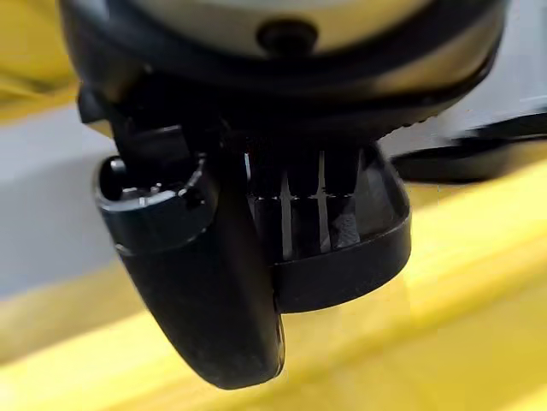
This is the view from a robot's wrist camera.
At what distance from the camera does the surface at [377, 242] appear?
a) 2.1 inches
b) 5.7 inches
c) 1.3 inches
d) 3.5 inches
d) 3.5 inches
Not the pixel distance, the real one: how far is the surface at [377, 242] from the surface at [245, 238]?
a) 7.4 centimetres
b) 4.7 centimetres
b) 4.7 centimetres
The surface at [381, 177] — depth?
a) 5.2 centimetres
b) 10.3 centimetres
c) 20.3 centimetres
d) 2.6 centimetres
b) 10.3 centimetres
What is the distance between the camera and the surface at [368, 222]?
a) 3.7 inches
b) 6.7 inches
a) 3.7 inches
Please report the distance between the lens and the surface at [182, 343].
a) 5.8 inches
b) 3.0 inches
b) 3.0 inches
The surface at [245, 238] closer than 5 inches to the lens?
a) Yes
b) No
a) Yes
